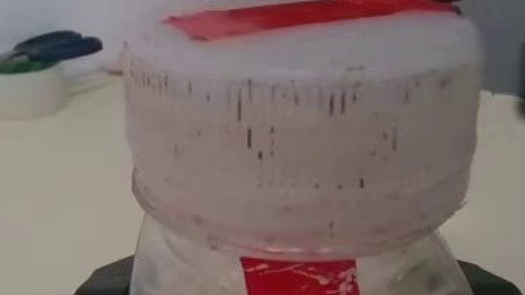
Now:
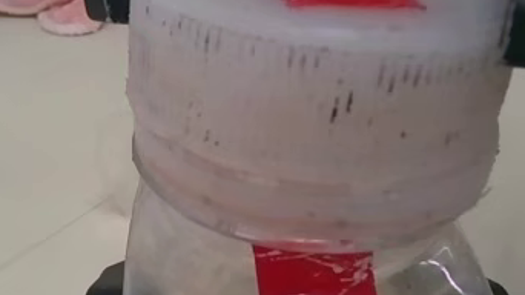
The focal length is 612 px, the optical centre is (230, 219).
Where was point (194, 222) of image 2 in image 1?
moved
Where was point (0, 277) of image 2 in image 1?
out of view
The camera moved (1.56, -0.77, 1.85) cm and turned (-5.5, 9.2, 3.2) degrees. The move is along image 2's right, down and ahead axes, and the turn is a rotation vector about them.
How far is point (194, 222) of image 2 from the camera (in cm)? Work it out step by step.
Match in image 1: it moved, so can't triangulate
Depth ≈ 6.2 cm
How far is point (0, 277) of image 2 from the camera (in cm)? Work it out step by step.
Match in image 1: out of view, so can't triangulate
Depth ≈ 29.8 cm
